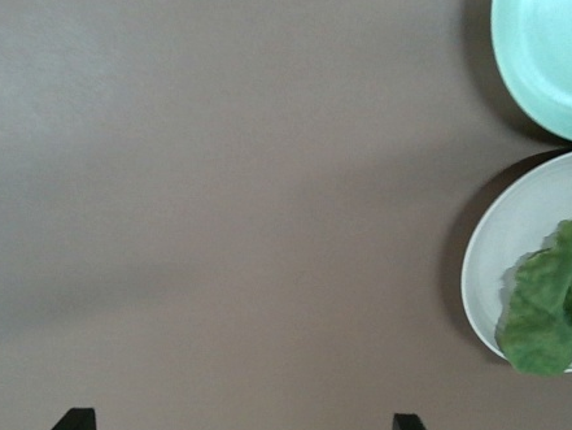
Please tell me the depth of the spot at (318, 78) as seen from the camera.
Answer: Roughly 378 millimeters.
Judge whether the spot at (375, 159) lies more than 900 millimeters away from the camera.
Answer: No
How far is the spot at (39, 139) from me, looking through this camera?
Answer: Looks like 387 millimeters.
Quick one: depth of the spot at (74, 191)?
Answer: The depth is 401 millimeters.
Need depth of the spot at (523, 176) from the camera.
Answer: About 379 millimeters.
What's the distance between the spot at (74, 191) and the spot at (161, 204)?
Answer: roughly 70 millimeters
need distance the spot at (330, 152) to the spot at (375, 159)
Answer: Straight line: 36 millimeters.
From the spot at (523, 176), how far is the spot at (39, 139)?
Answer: I get 368 millimeters.
